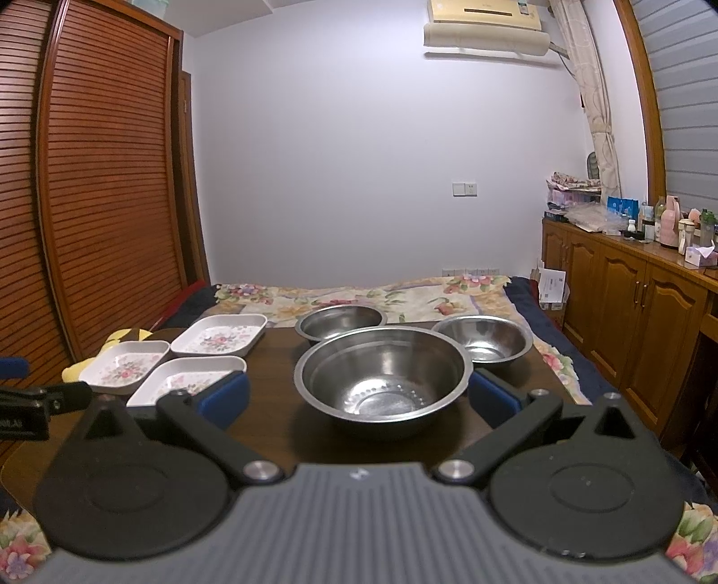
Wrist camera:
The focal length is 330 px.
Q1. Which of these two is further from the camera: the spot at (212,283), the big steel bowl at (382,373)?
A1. The spot at (212,283)

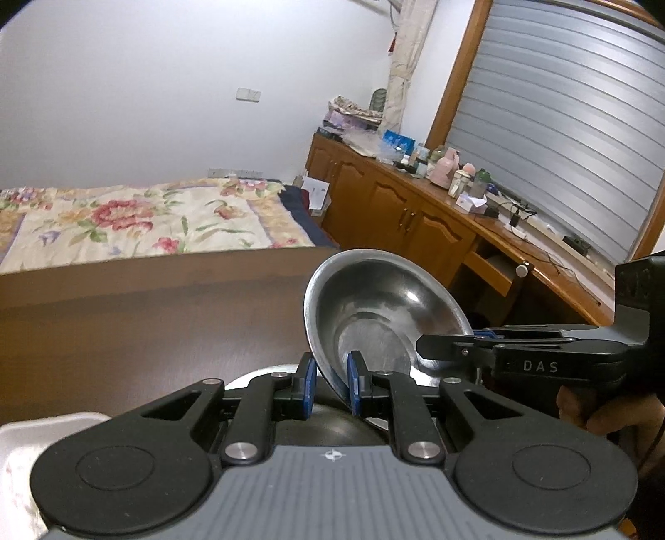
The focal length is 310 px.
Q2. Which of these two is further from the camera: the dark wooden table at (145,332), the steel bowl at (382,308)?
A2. The dark wooden table

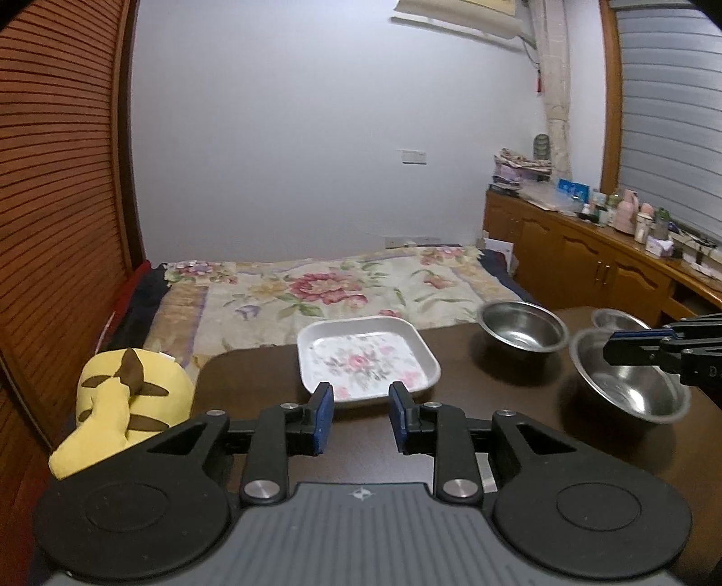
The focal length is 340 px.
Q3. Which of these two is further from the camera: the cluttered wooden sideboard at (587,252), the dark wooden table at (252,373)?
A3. The cluttered wooden sideboard

